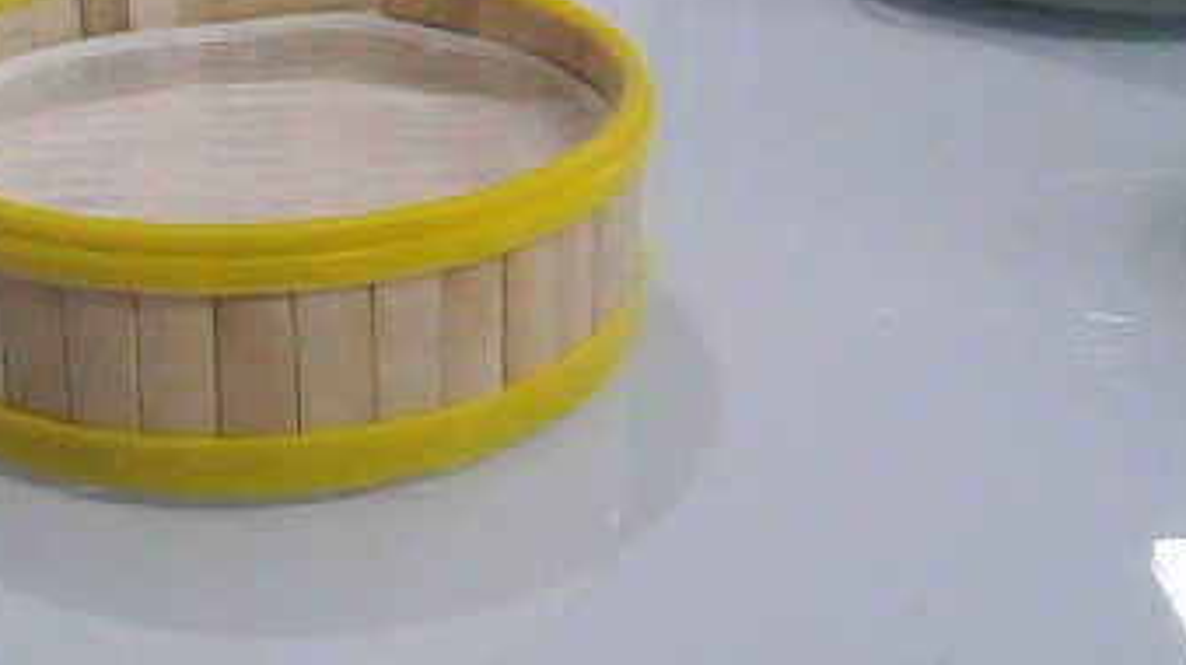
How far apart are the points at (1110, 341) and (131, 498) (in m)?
0.269
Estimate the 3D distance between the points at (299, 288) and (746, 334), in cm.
15.4
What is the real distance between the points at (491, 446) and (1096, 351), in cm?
17.6
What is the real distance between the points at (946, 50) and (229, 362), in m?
0.409
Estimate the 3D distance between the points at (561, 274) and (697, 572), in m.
0.078
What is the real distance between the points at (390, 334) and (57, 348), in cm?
7.6
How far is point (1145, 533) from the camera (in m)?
0.393
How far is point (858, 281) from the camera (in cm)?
50.5
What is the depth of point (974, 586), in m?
0.376
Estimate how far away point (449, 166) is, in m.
0.508
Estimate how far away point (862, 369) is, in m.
0.460
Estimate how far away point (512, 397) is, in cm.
41.5
